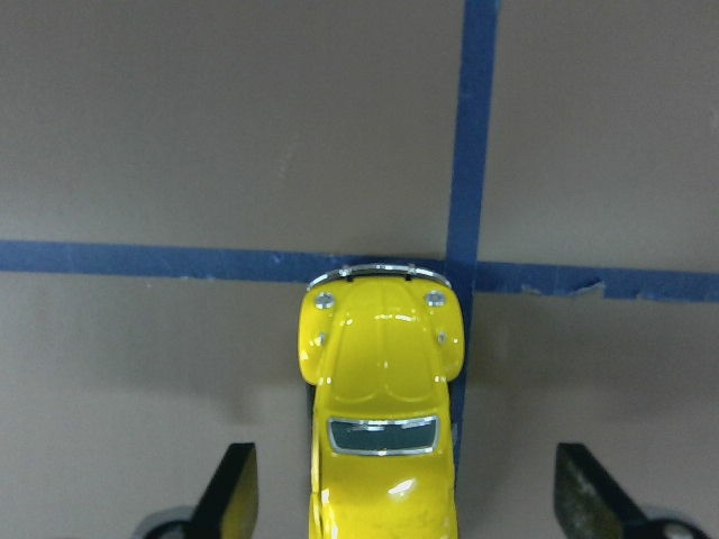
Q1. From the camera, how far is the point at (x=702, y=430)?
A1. Around 17.7 centimeters.

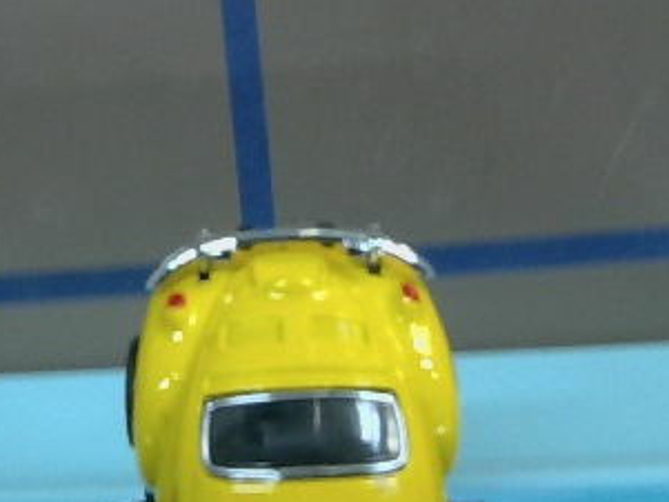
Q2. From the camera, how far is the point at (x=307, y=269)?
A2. Around 15.1 centimeters.

